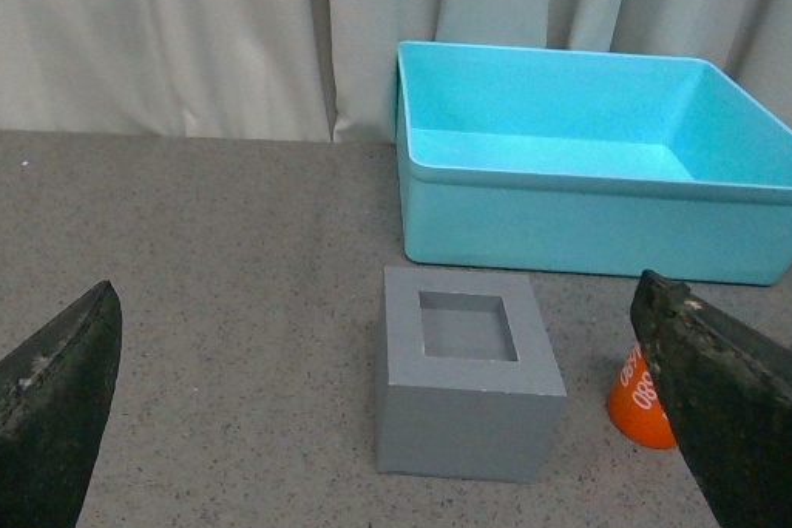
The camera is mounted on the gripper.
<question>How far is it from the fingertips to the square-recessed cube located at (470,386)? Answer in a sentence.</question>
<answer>From the end effector fingertips to the square-recessed cube located at (470,386) it is 23.9 cm.</answer>
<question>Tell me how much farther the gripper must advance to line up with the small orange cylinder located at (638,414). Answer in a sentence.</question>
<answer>The approach depth from the fingertips to the small orange cylinder located at (638,414) is about 17.1 cm.</answer>
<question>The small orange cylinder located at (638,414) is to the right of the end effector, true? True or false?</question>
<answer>True.</answer>
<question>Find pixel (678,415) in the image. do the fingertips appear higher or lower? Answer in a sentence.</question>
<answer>In the image, the fingertips appear higher than pixel (678,415).</answer>
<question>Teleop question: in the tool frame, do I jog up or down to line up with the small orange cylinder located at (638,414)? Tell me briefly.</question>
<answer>Shift down.</answer>
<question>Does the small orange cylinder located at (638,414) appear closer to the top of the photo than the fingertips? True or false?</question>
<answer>False.</answer>
